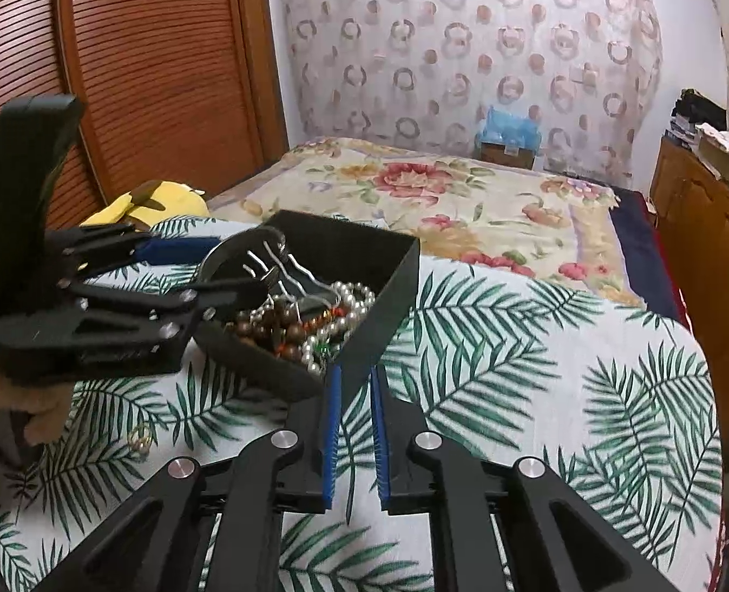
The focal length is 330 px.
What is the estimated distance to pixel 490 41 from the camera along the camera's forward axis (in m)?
1.348

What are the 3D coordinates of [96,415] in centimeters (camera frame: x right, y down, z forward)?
(-21.5, 9.8, 19.1)

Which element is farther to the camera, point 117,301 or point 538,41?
point 538,41

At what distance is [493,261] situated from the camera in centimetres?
73.1

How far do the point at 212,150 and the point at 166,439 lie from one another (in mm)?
1144

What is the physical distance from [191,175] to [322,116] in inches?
53.34

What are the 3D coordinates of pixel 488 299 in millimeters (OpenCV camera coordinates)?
(99, 3, 255)

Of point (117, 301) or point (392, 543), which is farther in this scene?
point (392, 543)

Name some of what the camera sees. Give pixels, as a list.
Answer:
- gold ring (139, 438)

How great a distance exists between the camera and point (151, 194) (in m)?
0.635

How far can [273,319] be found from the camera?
0.224m

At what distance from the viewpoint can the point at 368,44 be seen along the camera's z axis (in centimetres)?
159.1

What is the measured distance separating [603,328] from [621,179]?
1.965m

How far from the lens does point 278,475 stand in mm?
69

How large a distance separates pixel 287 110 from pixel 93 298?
7.655ft

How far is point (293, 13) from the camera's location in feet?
5.070

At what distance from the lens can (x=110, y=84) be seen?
0.573m

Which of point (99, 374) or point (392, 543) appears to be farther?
point (392, 543)
